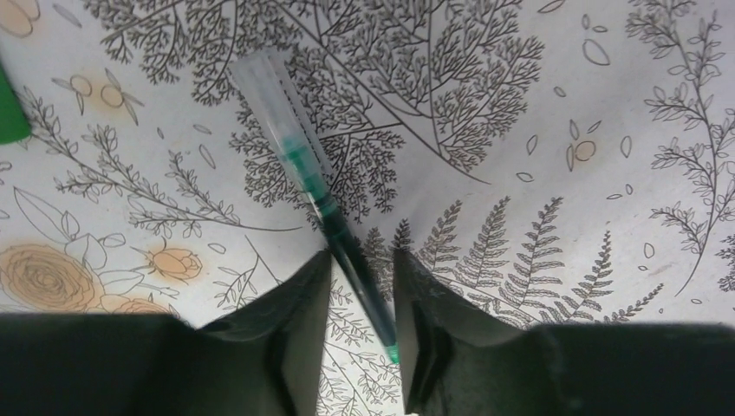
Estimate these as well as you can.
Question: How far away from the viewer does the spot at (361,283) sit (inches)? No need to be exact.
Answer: approx. 6 inches

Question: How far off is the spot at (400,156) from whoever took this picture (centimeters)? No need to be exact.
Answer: approx. 13 centimeters

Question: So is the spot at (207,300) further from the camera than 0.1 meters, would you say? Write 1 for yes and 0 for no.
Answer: 1

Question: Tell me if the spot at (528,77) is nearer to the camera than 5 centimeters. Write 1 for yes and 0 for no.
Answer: 0

